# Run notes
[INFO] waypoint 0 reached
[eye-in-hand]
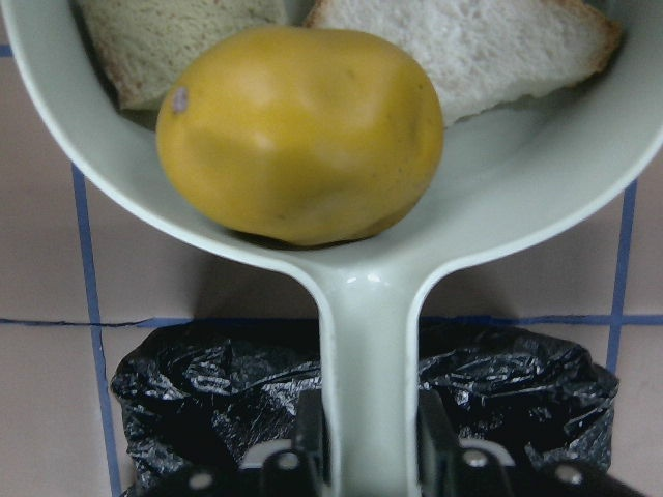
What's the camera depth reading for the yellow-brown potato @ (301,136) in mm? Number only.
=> 126
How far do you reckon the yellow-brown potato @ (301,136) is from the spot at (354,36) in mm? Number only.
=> 39
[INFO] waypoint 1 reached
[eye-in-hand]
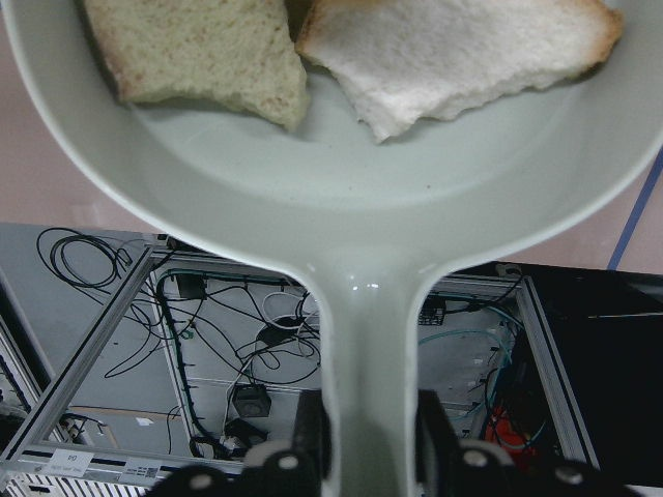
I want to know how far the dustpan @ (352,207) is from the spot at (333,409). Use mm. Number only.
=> 82
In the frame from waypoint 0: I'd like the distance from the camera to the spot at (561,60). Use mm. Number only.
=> 182
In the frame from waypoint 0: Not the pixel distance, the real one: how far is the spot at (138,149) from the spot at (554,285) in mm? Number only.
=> 376
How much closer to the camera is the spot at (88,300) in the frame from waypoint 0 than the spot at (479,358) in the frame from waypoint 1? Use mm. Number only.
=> 1144
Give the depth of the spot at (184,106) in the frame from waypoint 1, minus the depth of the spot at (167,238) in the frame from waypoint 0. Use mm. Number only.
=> -242
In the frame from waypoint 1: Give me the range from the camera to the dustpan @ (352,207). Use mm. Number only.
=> 189
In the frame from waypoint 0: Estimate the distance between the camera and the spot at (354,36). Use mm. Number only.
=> 141
